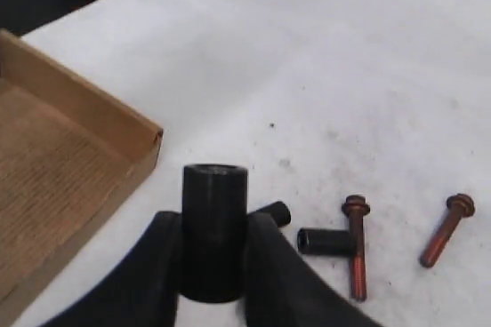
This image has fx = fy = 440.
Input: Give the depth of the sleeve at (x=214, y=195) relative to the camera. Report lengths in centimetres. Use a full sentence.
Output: The distance from the camera to the sleeve at (x=214, y=195) is 10.4 centimetres.
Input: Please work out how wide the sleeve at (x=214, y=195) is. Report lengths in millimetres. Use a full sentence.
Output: To grasp the sleeve at (x=214, y=195), the gripper must open about 15 millimetres.
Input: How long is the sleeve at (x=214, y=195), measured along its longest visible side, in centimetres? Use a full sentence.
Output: The estimate for the length of the sleeve at (x=214, y=195) is 3.3 centimetres.
